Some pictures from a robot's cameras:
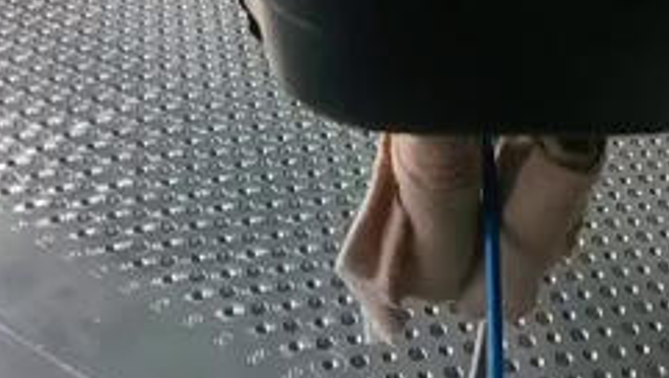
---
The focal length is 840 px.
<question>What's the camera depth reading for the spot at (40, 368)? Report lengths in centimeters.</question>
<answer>about 38.9 cm</answer>
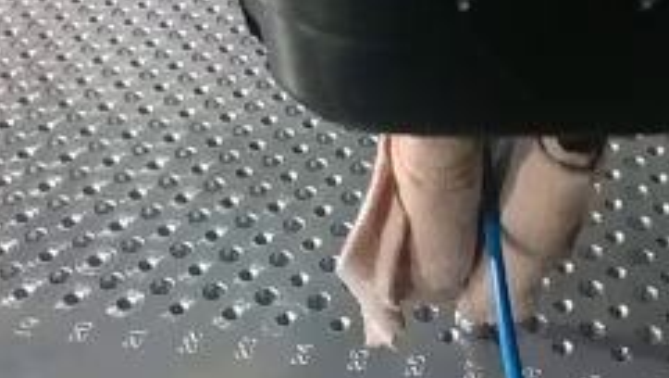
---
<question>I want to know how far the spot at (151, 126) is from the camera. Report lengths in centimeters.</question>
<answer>about 41.0 cm</answer>
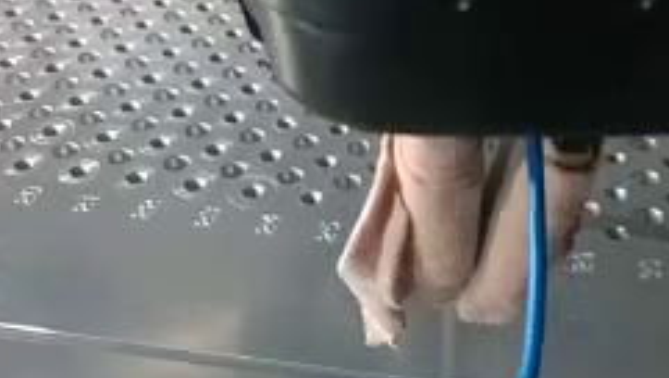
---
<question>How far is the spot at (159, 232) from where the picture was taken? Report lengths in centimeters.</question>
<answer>about 27.2 cm</answer>
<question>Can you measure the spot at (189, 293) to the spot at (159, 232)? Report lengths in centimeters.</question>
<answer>about 3.0 cm</answer>
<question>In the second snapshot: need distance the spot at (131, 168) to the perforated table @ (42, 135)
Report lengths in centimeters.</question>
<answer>about 5.3 cm</answer>
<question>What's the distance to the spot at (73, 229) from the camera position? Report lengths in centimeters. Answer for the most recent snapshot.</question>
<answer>about 27.5 cm</answer>
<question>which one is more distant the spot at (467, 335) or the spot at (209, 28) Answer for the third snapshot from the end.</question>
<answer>the spot at (209, 28)</answer>
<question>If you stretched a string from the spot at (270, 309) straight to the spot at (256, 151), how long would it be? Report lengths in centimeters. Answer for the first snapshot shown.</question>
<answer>about 14.2 cm</answer>
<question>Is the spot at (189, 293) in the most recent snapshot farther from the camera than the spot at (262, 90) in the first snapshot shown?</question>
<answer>no</answer>
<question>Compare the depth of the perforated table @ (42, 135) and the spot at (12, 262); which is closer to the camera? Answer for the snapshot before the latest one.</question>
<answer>the spot at (12, 262)</answer>
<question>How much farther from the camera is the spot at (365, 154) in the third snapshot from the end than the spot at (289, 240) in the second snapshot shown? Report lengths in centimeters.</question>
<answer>19.9 cm</answer>
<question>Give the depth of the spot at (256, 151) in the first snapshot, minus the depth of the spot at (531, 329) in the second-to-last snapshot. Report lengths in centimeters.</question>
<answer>24.1 cm</answer>
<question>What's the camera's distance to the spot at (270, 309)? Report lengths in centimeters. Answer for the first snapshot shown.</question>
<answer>about 42.2 cm</answer>
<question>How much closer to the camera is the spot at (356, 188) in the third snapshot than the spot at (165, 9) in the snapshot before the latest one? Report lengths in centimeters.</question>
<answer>21.1 cm</answer>
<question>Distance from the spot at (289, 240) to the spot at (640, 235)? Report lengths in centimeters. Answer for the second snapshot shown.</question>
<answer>about 14.0 cm</answer>
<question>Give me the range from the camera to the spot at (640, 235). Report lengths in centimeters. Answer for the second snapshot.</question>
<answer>about 32.5 cm</answer>
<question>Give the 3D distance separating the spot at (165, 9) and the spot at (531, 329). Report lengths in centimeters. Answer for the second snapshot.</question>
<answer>about 30.2 cm</answer>
